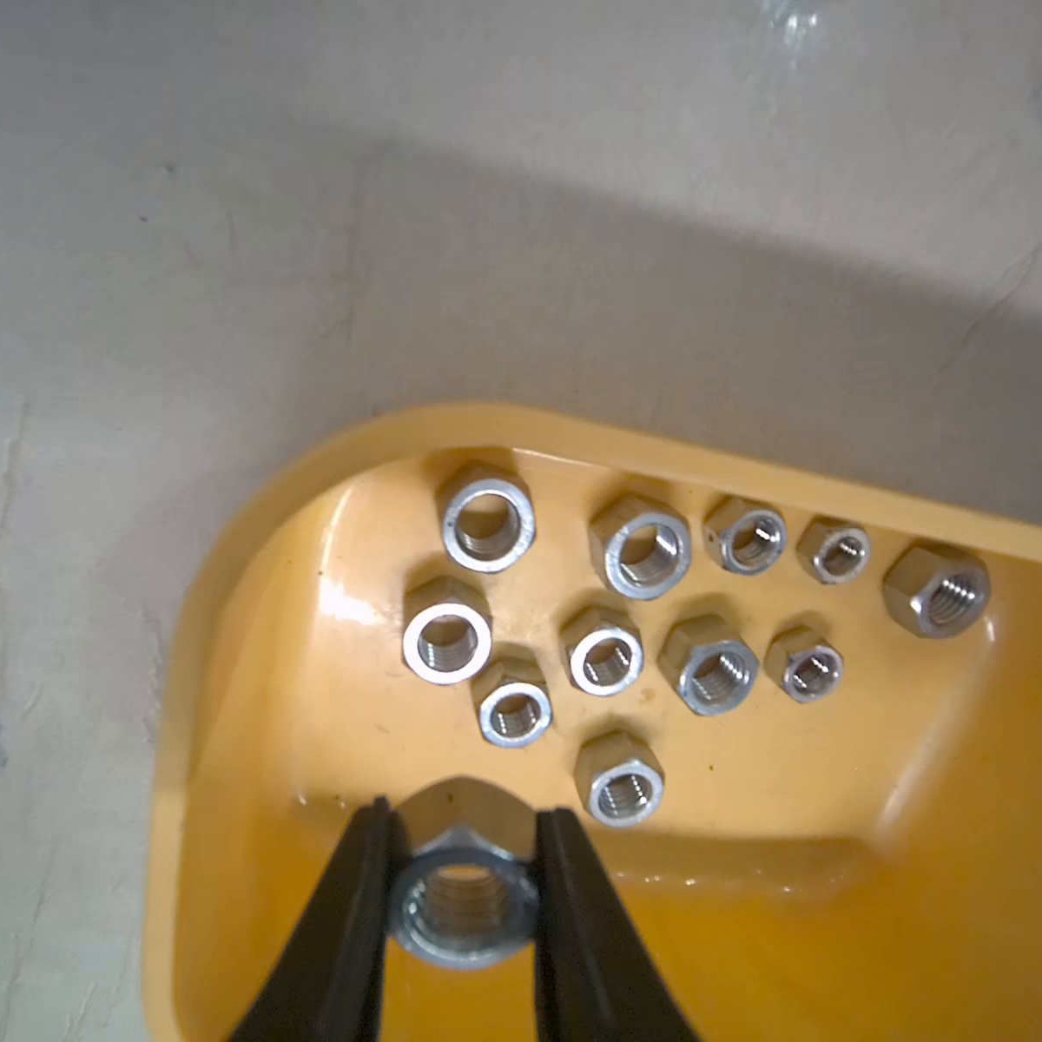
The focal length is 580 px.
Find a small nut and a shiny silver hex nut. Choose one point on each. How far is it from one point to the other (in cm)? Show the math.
Small nut: at (620, 775), depth ≈ 17.2 cm
Shiny silver hex nut: at (637, 533), depth ≈ 16.0 cm
Gap across the image ≈ 6.7 cm
Depth gap = 17.2 − 16.0 = 1.2 cm
Total distance = √(gap across the image² + depth gap²) = √(6.7² + 1.2²) = 6.8 cm
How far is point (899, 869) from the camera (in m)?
0.208
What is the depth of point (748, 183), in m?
0.138
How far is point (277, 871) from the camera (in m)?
0.168
